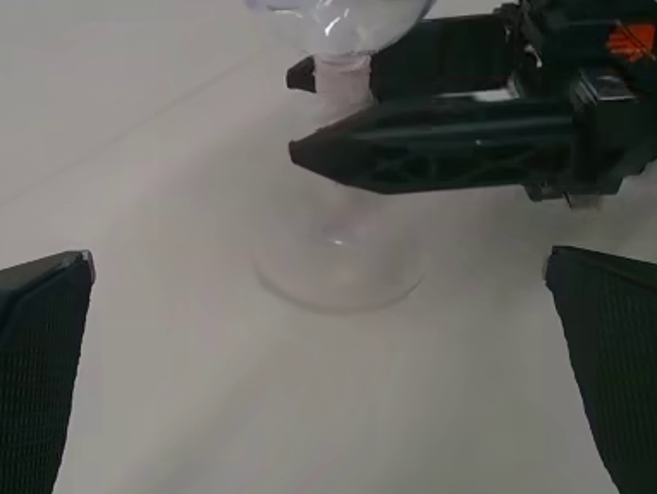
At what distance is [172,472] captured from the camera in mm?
192

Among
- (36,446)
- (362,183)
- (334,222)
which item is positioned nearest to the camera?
(36,446)

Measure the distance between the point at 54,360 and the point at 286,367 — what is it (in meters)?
0.143

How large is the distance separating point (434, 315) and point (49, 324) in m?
0.173

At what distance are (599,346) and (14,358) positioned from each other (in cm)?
7.2

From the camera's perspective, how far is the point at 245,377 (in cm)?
21.8

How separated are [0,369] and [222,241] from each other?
0.194m

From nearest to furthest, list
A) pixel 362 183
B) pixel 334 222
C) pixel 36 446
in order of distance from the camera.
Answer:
pixel 36 446 → pixel 362 183 → pixel 334 222

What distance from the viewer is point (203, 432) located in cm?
20.2

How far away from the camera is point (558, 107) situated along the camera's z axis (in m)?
0.181

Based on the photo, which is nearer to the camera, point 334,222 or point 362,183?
point 362,183

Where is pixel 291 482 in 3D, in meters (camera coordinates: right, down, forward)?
(-0.011, 0.066, 0.192)

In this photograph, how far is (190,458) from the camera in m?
0.195

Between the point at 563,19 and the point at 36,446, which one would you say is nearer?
the point at 36,446

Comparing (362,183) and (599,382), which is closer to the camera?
(599,382)

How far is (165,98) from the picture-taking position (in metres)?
0.336

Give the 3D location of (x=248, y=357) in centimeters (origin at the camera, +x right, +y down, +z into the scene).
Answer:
(-2.6, 3.6, 22.3)

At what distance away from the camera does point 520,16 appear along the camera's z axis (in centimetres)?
21.6

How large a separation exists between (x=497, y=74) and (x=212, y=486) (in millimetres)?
158

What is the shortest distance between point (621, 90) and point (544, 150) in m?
0.024

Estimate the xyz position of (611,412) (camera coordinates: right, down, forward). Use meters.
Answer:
(0.035, 0.021, 0.089)

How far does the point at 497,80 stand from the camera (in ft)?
0.763

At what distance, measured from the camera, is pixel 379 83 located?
0.222 metres
